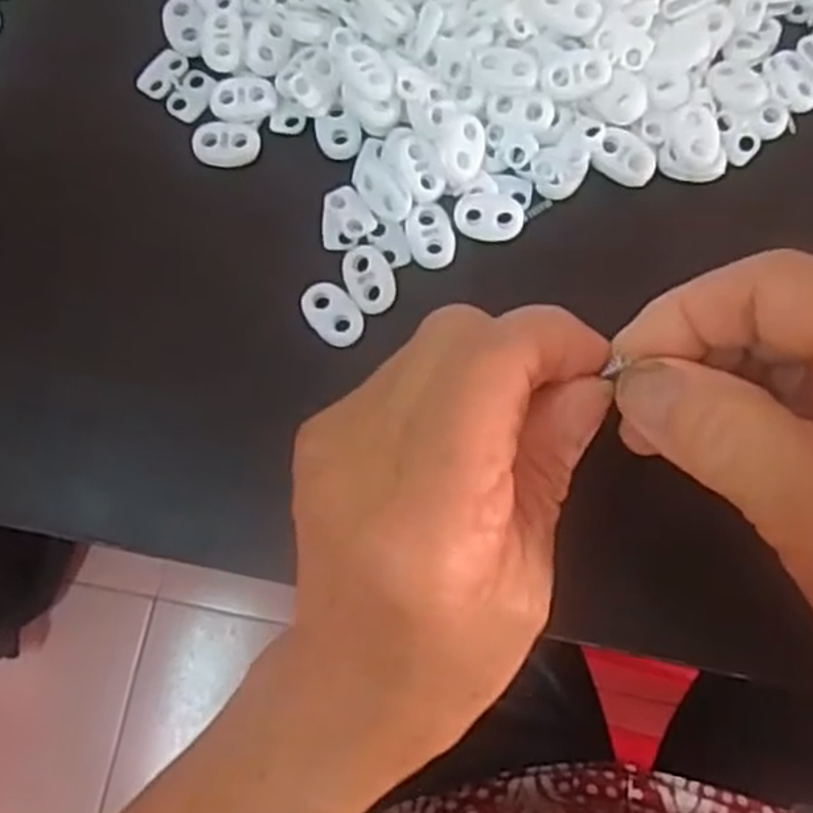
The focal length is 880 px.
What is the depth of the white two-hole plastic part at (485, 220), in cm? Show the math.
Opposite edges: (453, 216), (525, 216)
True size ≈ 2.4 cm
Size in pixels = 525 − 453 = 72 px
Distance = focal length × true size ÷ size in pixels = 880 × 2.4 ÷ 72 = 29.3 cm
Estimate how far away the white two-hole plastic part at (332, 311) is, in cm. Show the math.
Opposite edges: (309, 287), (355, 342)
True size ≈ 2.3 cm
Size in pixels = √((355 − 309)² + (342 − 287)²) = 72 px
Distance = focal length × true size ÷ size in pixels = 880 × 2.3 ÷ 72 = 28.1 cm
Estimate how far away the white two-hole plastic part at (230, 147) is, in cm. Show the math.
Opposite edges: (191, 144), (261, 144)
True size ≈ 2.4 cm
Size in pixels = 261 − 191 = 70 px
Distance = focal length × true size ÷ size in pixels = 880 × 2.4 ÷ 70 = 30.2 cm
